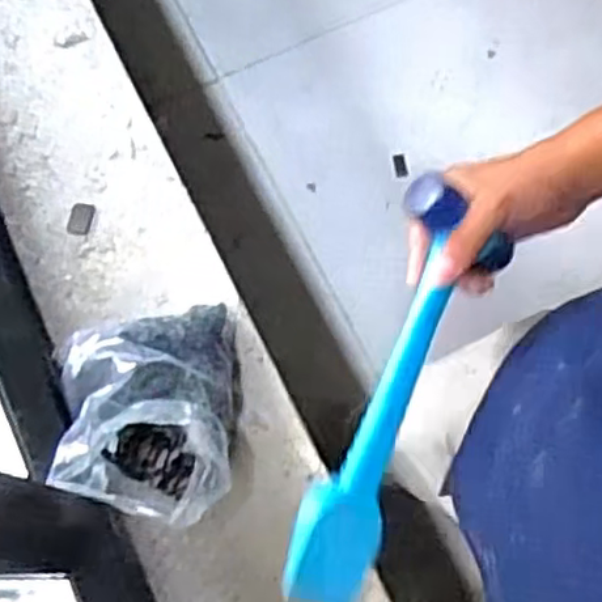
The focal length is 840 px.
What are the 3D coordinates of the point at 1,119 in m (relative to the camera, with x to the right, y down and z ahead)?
(-0.332, -0.201, 0.939)

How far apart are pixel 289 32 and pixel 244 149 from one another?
28.3 centimetres

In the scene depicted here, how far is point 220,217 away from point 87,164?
1.934 ft

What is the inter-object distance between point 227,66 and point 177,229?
854 mm

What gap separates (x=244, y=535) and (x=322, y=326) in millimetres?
692

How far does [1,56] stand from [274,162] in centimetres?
67.4

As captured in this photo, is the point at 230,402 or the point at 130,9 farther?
the point at 130,9

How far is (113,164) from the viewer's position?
3.001ft

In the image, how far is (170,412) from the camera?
29.54 inches

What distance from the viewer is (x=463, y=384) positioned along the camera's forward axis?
2.094 ft

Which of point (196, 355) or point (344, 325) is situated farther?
point (344, 325)

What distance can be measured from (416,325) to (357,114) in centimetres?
110.9

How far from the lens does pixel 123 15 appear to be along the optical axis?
1604 millimetres

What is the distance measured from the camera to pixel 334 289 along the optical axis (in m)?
1.507

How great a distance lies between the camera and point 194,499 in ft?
2.453

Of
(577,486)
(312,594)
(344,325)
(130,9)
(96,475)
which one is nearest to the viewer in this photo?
(577,486)

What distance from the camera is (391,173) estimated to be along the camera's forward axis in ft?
5.215

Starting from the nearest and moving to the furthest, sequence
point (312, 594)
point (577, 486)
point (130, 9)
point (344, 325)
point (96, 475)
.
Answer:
point (577, 486)
point (312, 594)
point (96, 475)
point (344, 325)
point (130, 9)

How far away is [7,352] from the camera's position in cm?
79.9

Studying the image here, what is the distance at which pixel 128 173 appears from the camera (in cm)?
91.0

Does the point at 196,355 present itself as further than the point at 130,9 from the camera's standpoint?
No

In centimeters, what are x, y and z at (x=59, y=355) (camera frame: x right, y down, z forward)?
(-23.5, 5.2, 83.5)

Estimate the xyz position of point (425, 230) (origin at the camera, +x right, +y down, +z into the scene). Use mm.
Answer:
(87, -49, 584)
